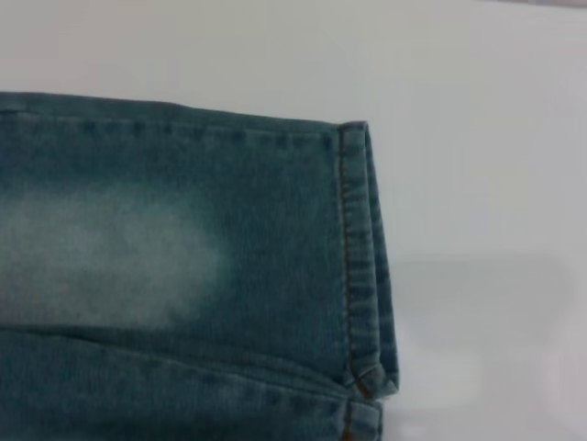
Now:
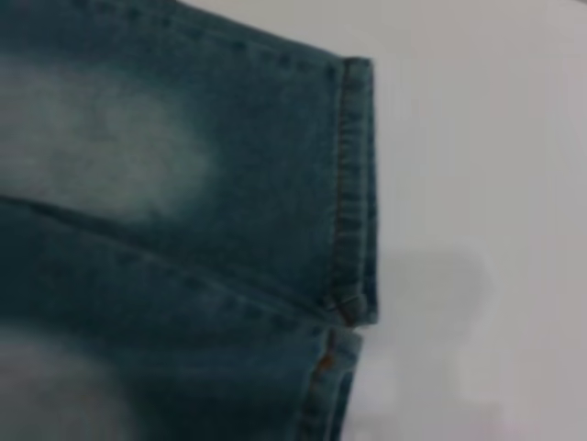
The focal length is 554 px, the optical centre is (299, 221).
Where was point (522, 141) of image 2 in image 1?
[534, 172]
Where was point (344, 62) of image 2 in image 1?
[338, 131]
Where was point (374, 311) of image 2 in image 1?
[393, 379]
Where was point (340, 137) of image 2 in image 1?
[343, 205]
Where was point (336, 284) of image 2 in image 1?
[354, 356]
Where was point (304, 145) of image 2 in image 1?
[309, 220]
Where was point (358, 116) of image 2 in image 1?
[358, 181]
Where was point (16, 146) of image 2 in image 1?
[49, 274]
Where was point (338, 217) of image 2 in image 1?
[349, 287]
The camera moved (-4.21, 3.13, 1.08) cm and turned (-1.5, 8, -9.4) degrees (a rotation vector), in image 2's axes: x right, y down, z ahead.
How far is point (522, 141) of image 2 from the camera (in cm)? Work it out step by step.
Match in image 1: (534, 172)
Lens distortion: small
Corrected for the turn = (534, 172) rotated by (1.5, -8, 9.4) degrees = (454, 191)
Shift in x = 454 - 522 = -68 px
Pixels from centre = 454 - 299 = 155 px
Depth = (focal length × move right - pixels from centre × move ahead) / shift = (554 × (-4.21) - 155 × 1.08) / (-68) = (-2332.34 - 167.4) / (-68) = -2499.74 / (-68) = 36.8 cm
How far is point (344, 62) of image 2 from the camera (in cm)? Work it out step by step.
Match in image 1: (338, 131)
Lens distortion: small
Corrected for the turn = (338, 131) rotated by (1.5, -8, 9.4) degrees = (276, 118)
Shift in x = 276 - 344 = -68 px
Pixels from centre = 276 - 299 = -23 px
Depth = (focal length × move right - pixels from centre × move ahead) / shift = (554 × (-4.21) - (-23) × 1.08) / (-68) = (-2332.34 - (-24.84)) / (-68) = -2307.5 / (-68) = 33.9 cm
